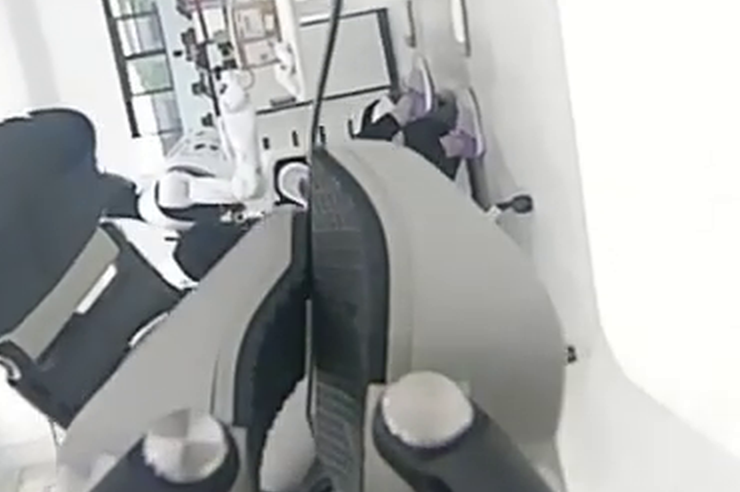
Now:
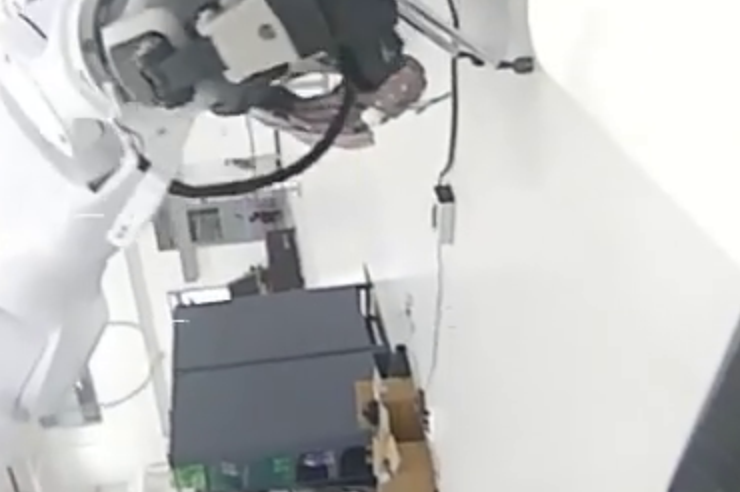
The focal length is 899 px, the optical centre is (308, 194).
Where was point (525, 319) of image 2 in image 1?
out of view
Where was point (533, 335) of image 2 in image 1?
out of view
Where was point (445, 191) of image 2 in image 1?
out of view
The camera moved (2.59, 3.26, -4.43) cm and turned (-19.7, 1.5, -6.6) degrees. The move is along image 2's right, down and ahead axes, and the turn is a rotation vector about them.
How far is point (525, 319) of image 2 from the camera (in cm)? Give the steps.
Match in image 1: out of view, so can't triangulate
Depth by eye ~ 308.5 cm
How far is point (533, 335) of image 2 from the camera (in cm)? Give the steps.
Match in image 1: out of view, so can't triangulate
Depth by eye ~ 298.5 cm
